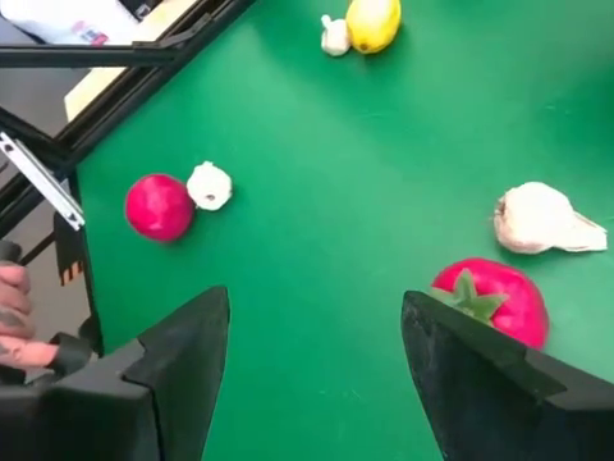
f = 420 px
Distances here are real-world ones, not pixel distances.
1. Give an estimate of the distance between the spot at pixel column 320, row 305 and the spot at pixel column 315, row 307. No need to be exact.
Around 5 mm.
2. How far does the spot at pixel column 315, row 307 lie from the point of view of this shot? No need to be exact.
The spot at pixel column 315, row 307 sits about 342 mm away.
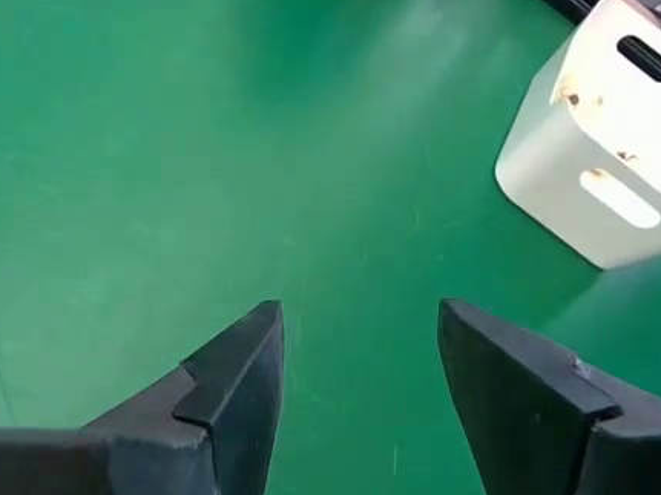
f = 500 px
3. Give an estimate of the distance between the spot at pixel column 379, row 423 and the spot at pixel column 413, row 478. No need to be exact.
Around 32 mm.
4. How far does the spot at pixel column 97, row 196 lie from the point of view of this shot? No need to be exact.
The spot at pixel column 97, row 196 sits about 246 mm away.
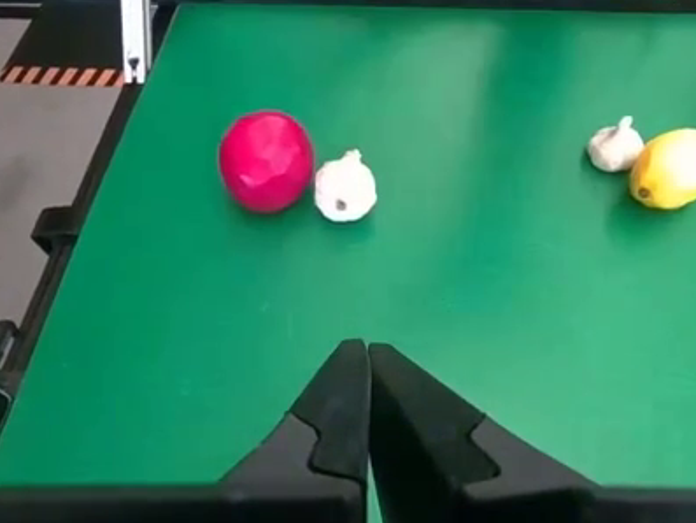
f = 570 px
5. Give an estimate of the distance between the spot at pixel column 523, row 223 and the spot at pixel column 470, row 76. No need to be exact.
Around 151 mm.
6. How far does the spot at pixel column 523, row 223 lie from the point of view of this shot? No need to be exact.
The spot at pixel column 523, row 223 sits about 407 mm away.
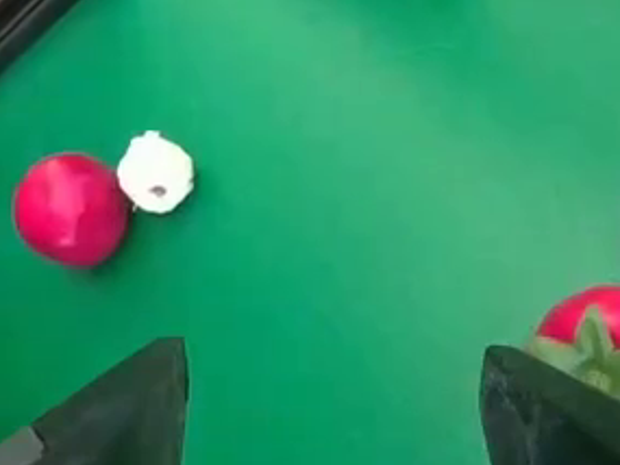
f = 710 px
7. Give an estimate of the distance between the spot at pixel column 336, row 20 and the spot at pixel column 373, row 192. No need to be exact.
Around 121 mm.
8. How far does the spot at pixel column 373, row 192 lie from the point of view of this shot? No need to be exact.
The spot at pixel column 373, row 192 sits about 371 mm away.
